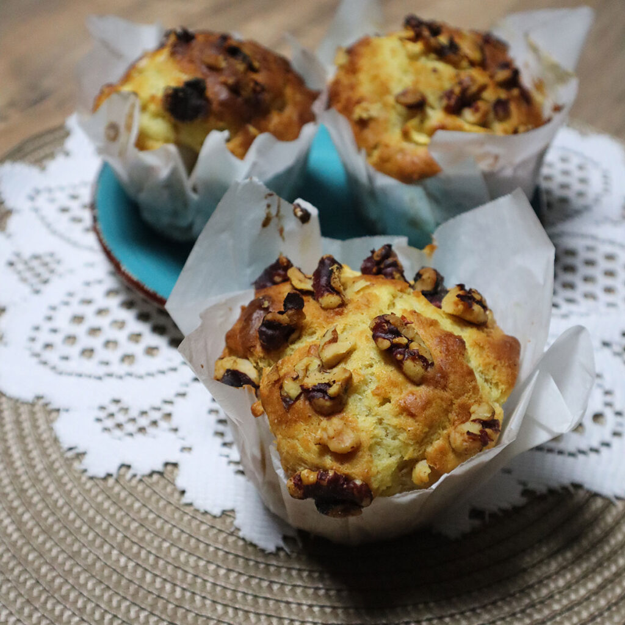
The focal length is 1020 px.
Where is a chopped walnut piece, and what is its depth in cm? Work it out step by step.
Position in the image: (331, 492)
Edges: (288, 480), (370, 502)
Size in pixels = √((370 − 288)² + (502 − 480)²) = 85 px
Physical size ≈ 2.1 cm
Distance = focal length × physical size ÷ size in pixels = 1020 × 2.1 ÷ 85 = 25.2 cm
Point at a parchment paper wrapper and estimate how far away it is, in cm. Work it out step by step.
Position in the image: (460, 256)
Edges: (169, 303), (591, 371)
Size in pixels = √((591 − 169)² + (371 − 303)²) = 427 px
Physical size ≈ 12.3 cm
Distance = focal length × physical size ÷ size in pixels = 1020 × 12.3 ÷ 427 = 29.4 cm
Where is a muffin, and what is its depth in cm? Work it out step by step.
Position in the image: (369, 378)
Edges: (224, 350), (504, 400)
Size in pixels = √((504 − 224)² + (400 − 350)²) = 284 px
Physical size ≈ 7.5 cm
Distance = focal length × physical size ÷ size in pixels = 1020 × 7.5 ÷ 284 = 26.9 cm
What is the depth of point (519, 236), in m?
0.298
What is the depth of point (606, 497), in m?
0.296
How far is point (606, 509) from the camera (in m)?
0.294
